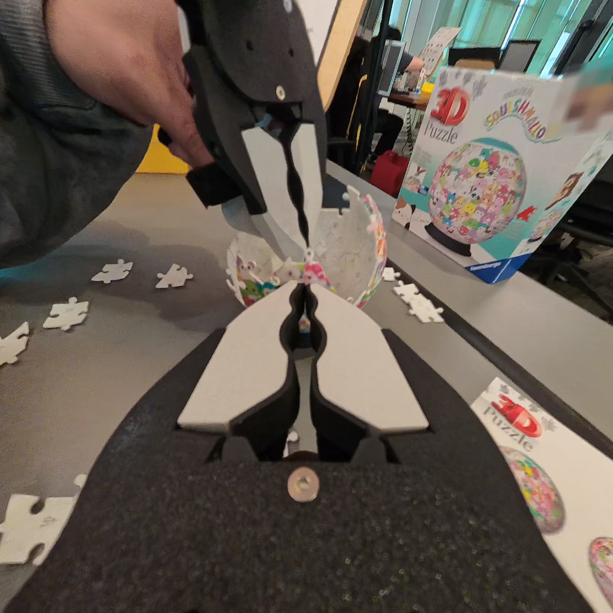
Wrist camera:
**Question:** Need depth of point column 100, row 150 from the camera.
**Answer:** From where the picture was taken, point column 100, row 150 is about 0.179 meters away.

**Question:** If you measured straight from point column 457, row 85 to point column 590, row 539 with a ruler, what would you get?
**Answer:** In the real scene, point column 457, row 85 and point column 590, row 539 are separated by 0.414 meters, point to point.

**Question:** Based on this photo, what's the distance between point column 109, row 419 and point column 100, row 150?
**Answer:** A string stretched from point column 109, row 419 to point column 100, row 150 would measure 0.183 meters.

